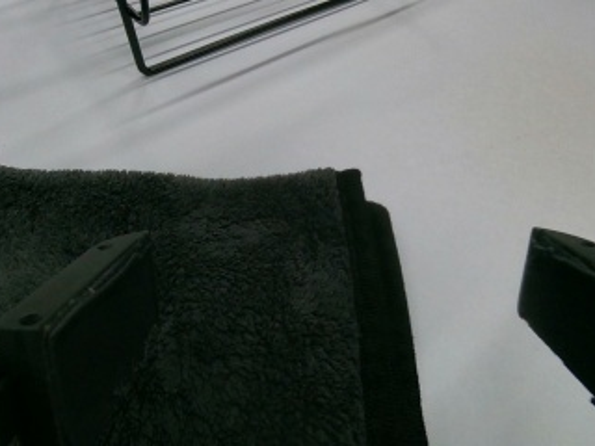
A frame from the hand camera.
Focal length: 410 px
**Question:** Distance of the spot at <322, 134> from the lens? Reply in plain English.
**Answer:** It's roughly 0.199 metres from the lens.

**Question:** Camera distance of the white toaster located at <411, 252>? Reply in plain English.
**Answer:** I don't see any white toaster in this image.

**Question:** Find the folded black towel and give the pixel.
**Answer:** <209, 307>

